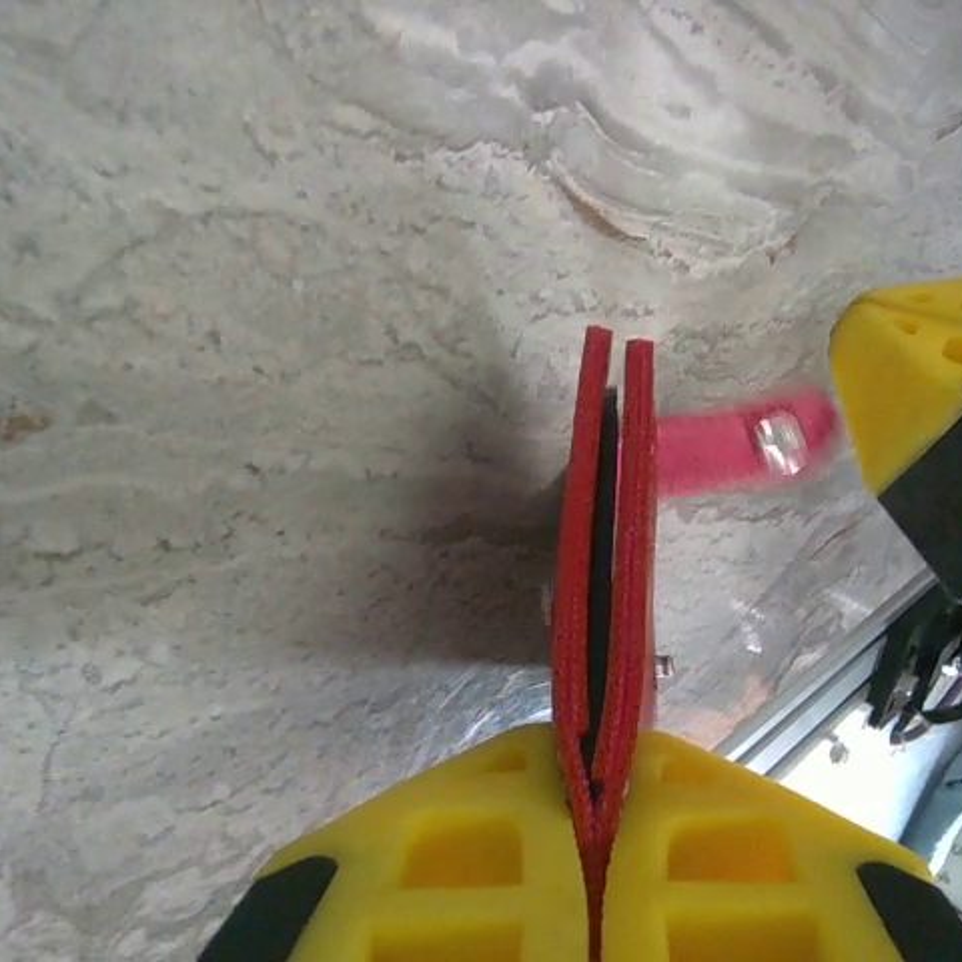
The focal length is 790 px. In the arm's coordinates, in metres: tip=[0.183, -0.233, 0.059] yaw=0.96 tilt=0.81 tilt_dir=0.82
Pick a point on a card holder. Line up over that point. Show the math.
Card holder: pixel (604, 542)
Spot straight below the gripper: (362, 590)
Offset right in the image ≈ 0.009 m
Offset up in the image ≈ 0.026 m
Image right, in the arm's axes = (cos(yaw), sin(yaw)) = (cos(0.96), sin(0.96)) = (0.574, 0.819)
Image up, in the arm's axes = (-sin(yaw), cos(yaw)) = (-0.819, 0.574)
Move = offset right × image right + offset up × image up = 0.009 × (0.574, 0.819) + 0.026 × (-0.819, 0.574) = (-0.016, 0.022) m
Target = tip + move = (0.183, -0.233) + (-0.016, 0.022) = (0.167, -0.211) m
Length of the move = √((-0.016)² + 0.022²) = 0.027 m
Lined up before moving (within 0.02 m)? 0.027 ≥ 0.02, so no
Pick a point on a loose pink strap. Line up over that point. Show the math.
Loose pink strap: pixel (716, 445)
Spot straight below the gripper: (362, 590)
Offset right in the image ≈ 0.089 m
Offset up in the image ≈ -0.009 m (measured parallel to the ground, though from here the point appears above the landing spot)
Image right, in the arm's axes = (cos(yaw), sin(yaw)) = (cos(0.96), sin(0.96)) = (0.574, 0.819)
Image up, in the arm's axes = (-sin(yaw), cos(yaw)) = (-0.819, 0.574)
Move = offset right × image right + offset up × image up = 0.089 × (0.574, 0.819) + (-0.009) × (-0.819, 0.574) = (0.058, 0.068) m
Target = tip + move = (0.183, -0.233) + (0.058, 0.068) = (0.241, -0.165) m
Length of the move = √(0.058² + 0.068²) = 0.089 m
Lined up before moving (within 0.02 m)? 0.089 ≥ 0.02, so no
